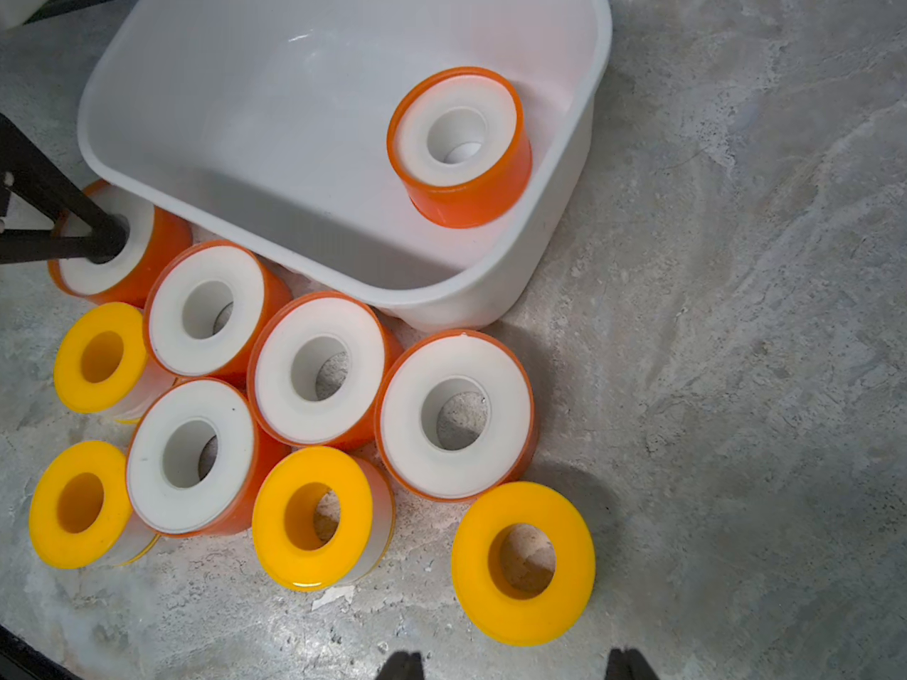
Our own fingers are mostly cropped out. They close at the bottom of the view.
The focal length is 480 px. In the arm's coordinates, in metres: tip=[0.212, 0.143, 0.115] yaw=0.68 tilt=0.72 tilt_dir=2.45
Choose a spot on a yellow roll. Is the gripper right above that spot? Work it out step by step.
Yellow roll: at (523, 562)
Going straight down, the gripper lands at: (546, 607)
Gap right in the picture ~ -0.012 m
Gap up in the picture ~ 0.014 m
Picture right, in the arm's axes = (cos(yaw), sin(yaw)) = (cos(0.68), sin(0.68)) = (0.778, 0.629)
Picture up, in the arm's axes = (-sin(yaw), cos(yaw)) = (-0.629, 0.778)
Move = gap right * picture right + gap up * picture up = -0.012 * (0.778, 0.629) + 0.014 * (-0.629, 0.778) = (-0.018, 0.003) m
New position = tip + move = (0.212, 0.143) + (-0.018, 0.003) = (0.194, 0.146) m
Length of the move = sqrt((-0.018)**2 + 0.003**2) = 0.018 m
Lined up (within 0.02 m)? 0.018 < 0.02, so yes
